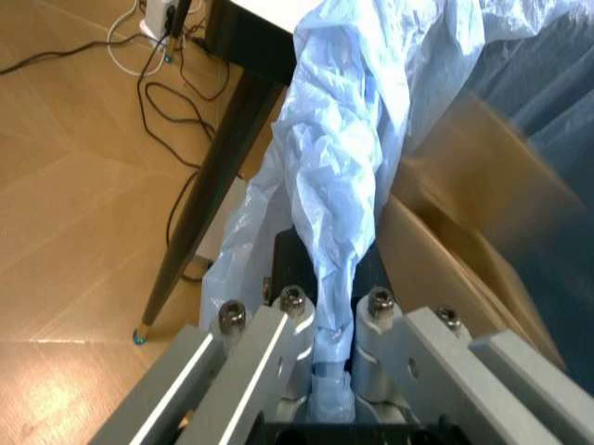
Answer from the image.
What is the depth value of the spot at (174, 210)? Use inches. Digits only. 36.5
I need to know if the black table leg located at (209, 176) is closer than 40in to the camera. yes
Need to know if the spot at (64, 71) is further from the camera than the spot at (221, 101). no
